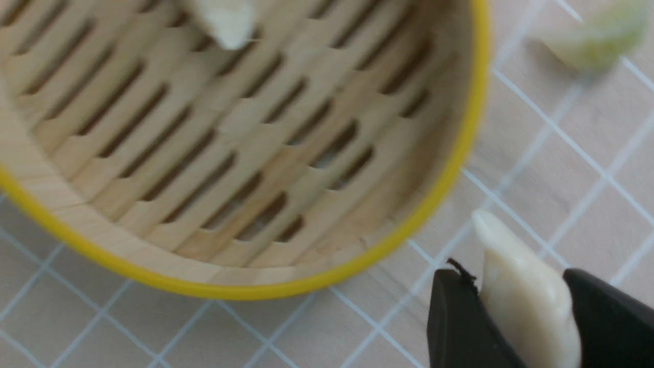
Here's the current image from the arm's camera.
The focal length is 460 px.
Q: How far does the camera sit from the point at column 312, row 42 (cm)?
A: 22.5 cm
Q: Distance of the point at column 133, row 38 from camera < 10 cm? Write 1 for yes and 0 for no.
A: 0
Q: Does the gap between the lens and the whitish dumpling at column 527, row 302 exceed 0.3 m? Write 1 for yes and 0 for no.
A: 0
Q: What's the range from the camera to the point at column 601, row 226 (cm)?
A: 25.8 cm
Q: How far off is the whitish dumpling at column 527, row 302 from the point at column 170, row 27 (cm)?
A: 19.4 cm
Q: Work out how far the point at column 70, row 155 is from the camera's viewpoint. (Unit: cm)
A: 22.4 cm
